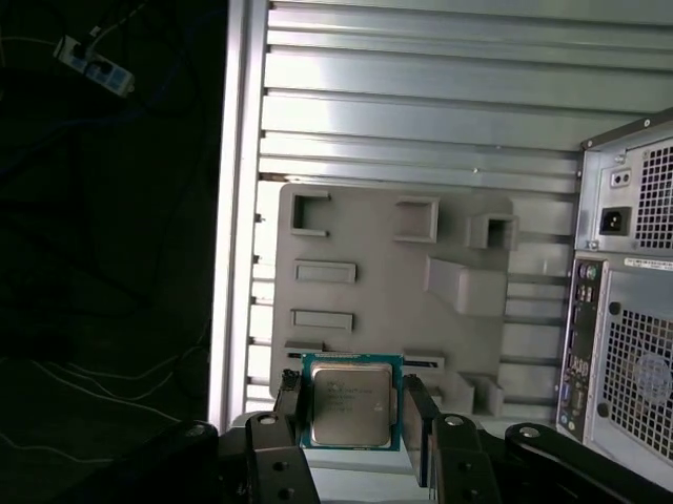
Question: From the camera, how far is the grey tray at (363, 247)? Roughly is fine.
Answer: 390 millimetres.

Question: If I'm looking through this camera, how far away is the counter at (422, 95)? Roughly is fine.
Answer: 387 millimetres.

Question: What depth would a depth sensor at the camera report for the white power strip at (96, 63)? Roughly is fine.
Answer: 1192 millimetres.

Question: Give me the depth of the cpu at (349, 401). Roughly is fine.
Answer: 154 millimetres.

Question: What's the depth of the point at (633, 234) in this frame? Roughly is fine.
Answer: 327 millimetres.

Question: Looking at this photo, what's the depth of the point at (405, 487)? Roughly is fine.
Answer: 410 millimetres.

